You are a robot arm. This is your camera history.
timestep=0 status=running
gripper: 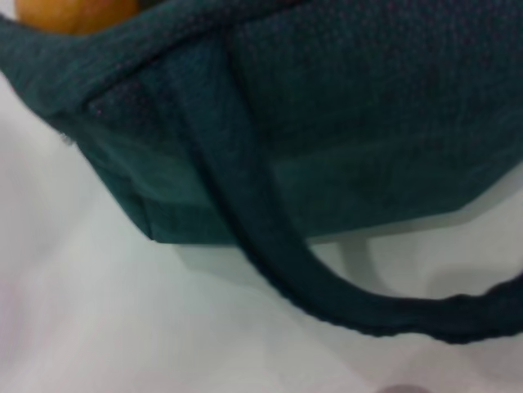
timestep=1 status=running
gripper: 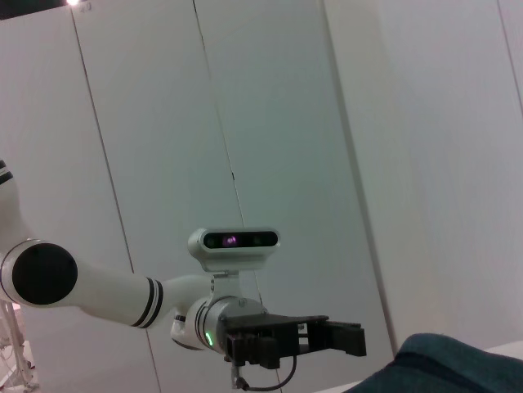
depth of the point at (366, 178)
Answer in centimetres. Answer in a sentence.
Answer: The camera is 151.8 centimetres from the point at (366, 178).
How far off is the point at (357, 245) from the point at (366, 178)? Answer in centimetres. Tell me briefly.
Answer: Best guess: 22.4 centimetres.
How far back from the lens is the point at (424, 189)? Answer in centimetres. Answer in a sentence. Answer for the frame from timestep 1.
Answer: The depth is 107.4 centimetres.
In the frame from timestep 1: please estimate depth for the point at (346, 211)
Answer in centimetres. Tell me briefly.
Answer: About 160.6 centimetres.
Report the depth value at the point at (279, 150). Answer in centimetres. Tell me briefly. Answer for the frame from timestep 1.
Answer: Looks like 163.5 centimetres.
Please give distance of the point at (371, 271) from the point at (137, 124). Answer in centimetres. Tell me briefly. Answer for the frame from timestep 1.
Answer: About 90.2 centimetres.
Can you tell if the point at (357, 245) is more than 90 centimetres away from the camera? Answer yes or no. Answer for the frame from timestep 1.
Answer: yes
